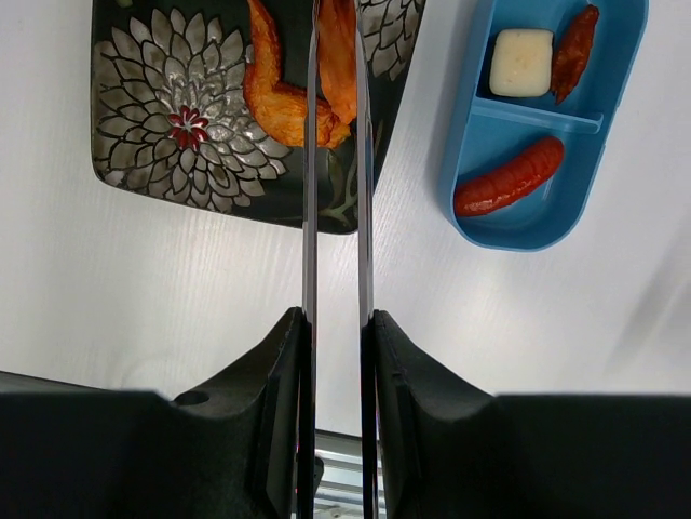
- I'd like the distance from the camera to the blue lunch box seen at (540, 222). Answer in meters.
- 0.330m
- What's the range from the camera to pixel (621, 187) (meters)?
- 0.343m
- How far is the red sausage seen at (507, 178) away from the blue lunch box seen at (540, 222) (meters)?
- 0.052m
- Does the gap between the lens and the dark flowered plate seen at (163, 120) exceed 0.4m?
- no
